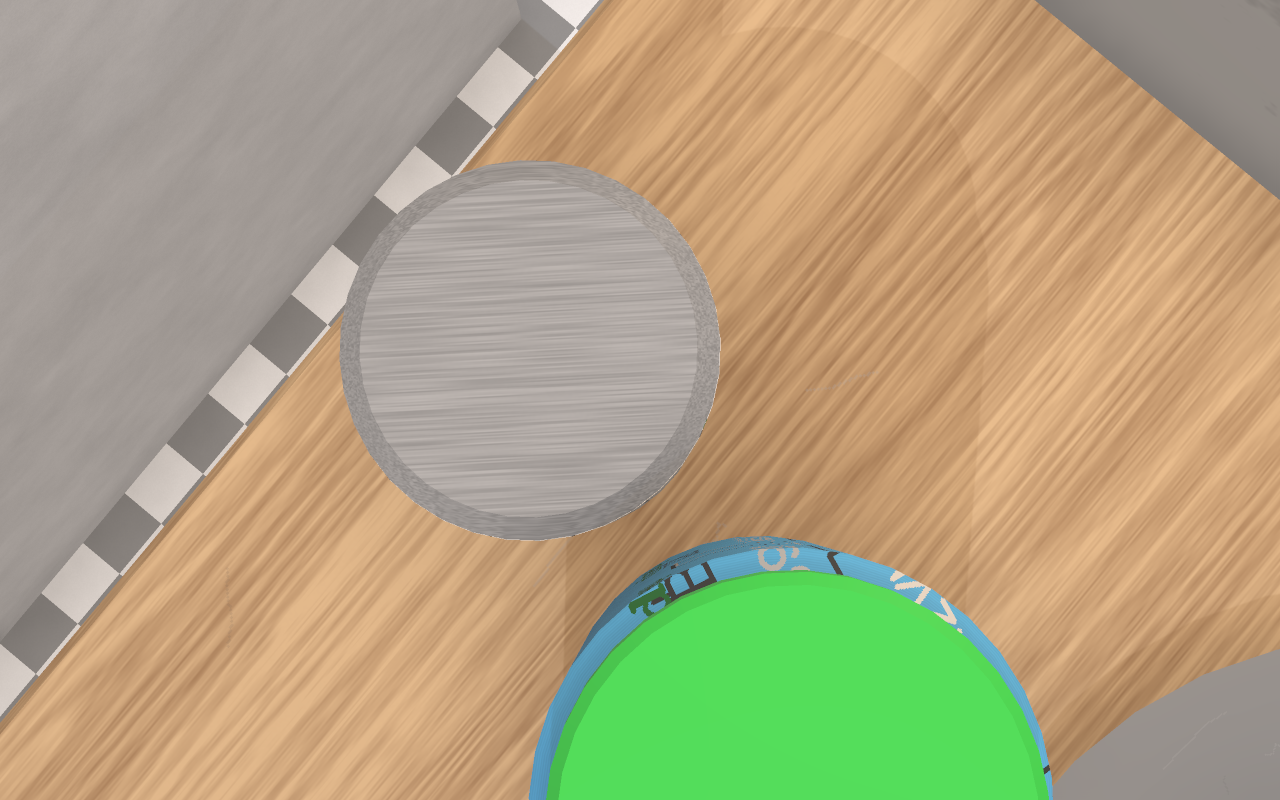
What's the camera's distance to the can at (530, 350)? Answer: 40.8 cm
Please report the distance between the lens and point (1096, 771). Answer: 51.0 cm
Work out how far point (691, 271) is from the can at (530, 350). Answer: 3.1 cm
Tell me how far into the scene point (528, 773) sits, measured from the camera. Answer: 52.6 cm
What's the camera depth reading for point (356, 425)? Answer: 41.1 cm
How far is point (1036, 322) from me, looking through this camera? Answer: 52.9 cm
